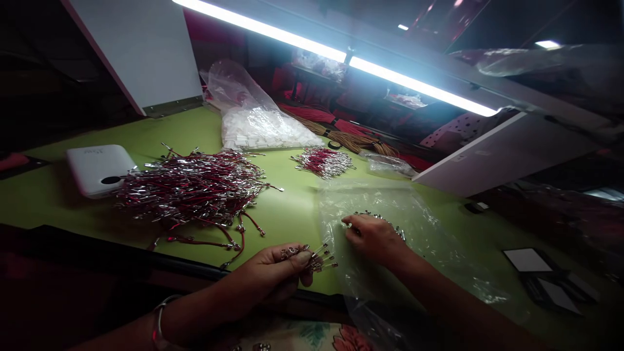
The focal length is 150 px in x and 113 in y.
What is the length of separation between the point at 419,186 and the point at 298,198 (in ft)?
1.538

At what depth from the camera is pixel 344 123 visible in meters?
0.687

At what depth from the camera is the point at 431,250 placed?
352mm

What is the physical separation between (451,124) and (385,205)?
3.054 ft

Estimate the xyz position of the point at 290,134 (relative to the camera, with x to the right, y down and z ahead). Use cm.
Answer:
(-8.3, -17.5, 46.4)

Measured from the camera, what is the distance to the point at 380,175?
544mm

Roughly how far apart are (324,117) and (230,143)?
1.495ft

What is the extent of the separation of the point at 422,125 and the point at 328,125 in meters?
1.687

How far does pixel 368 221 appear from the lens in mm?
266

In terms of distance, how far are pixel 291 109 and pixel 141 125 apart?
51.2 centimetres

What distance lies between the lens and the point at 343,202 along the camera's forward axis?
39.3cm

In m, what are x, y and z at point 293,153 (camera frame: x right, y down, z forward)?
(-0.076, -0.102, 0.484)

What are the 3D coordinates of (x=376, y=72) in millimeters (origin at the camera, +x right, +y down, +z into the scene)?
(99, -233, 254)

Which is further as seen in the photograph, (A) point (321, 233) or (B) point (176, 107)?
(B) point (176, 107)

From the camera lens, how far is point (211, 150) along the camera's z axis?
1.408ft

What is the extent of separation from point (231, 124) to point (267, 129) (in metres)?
0.095

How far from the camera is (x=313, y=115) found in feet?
2.221

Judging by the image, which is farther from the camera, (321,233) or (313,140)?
(313,140)

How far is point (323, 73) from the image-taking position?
1.752 metres

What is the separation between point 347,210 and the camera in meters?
0.375
